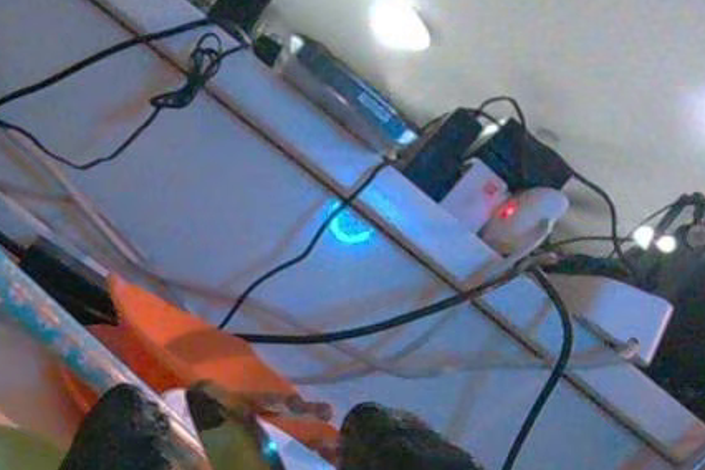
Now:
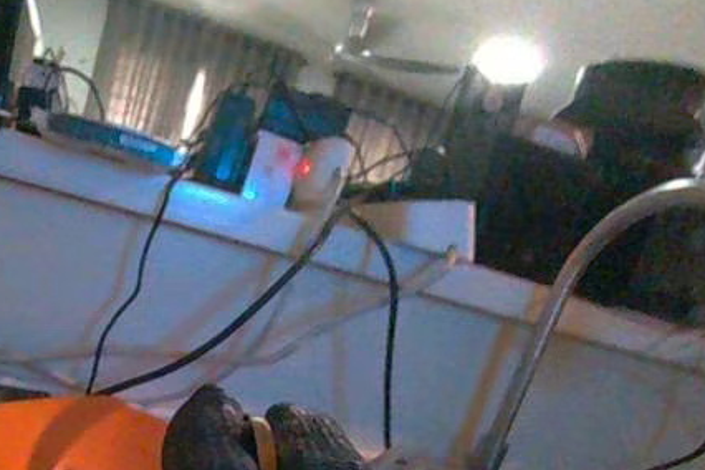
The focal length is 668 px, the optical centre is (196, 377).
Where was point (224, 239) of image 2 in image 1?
[405, 242]
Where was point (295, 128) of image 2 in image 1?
[511, 171]
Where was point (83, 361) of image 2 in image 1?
[218, 304]
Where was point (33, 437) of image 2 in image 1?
[161, 339]
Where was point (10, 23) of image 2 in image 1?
out of view
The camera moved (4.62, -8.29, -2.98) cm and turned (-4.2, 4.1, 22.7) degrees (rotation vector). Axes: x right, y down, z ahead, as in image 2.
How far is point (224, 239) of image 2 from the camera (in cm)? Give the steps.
Match in image 1: (405, 242)
Lens distortion: small
Without the rotation = (405, 242) rotated by (4.2, -4.1, -22.7) degrees = (281, 132)
Shift in y = 132 - 239 = -107 px
Pixels from centre = 132 - 377 = -245 px
Depth = (focal length · move down - pixels from centre · move ahead) / shift = (668 · (-8.29) - (-245) · (-2.98)) / (-107) = (-5537.72 - 730.1) / (-107) = -6267.82 / (-107) = 58.6 cm
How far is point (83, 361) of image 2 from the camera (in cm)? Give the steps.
Match in image 1: (218, 304)
Lens distortion: small
Without the rotation = (218, 304) rotated by (4.2, -4.1, -22.7) degrees = (131, 262)
Shift in y = 262 - 361 = -99 px
Pixels from centre = 262 - 377 = -115 px
Depth = (focal length · move down - pixels from centre · move ahead) / shift = (668 · (-8.29) - (-115) · (-2.98)) / (-99) = (-5537.72 - 342.7) / (-99) = -5880.42 / (-99) = 59.4 cm
